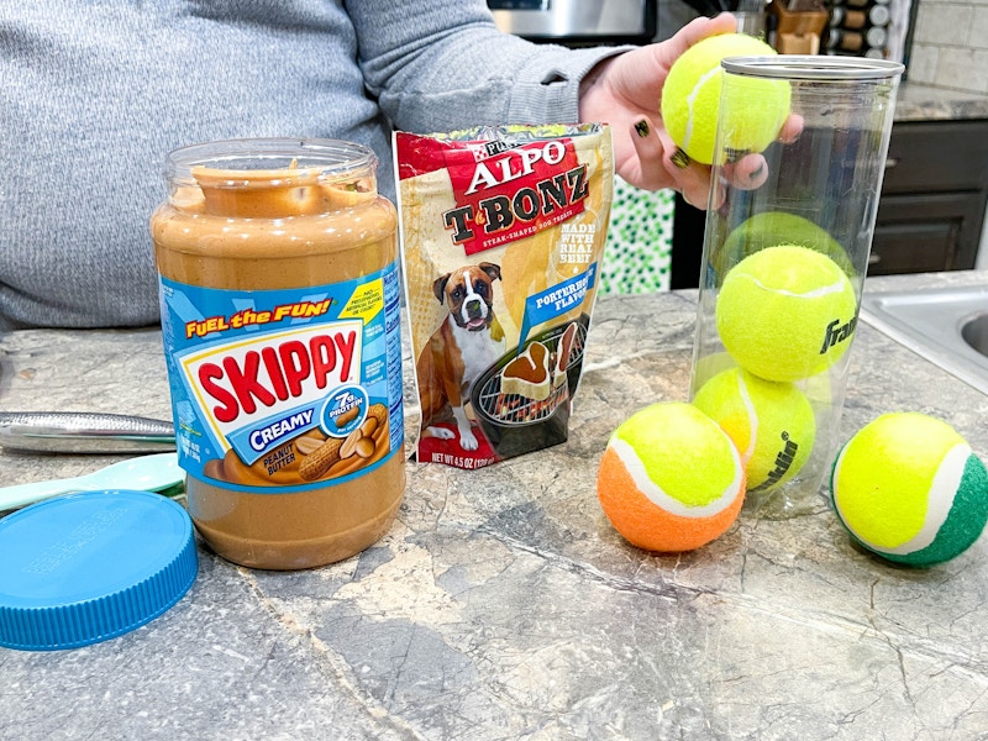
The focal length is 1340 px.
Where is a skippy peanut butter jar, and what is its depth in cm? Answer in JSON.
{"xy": [284, 347], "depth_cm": 54.7}
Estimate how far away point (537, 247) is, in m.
0.669
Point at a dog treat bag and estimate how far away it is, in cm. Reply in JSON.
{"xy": [500, 279], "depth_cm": 66.2}
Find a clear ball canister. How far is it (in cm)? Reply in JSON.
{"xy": [791, 258], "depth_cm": 60.0}
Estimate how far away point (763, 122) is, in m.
0.618
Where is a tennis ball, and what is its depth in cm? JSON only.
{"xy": [671, 478], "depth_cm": 57.1}
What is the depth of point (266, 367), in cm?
54.8
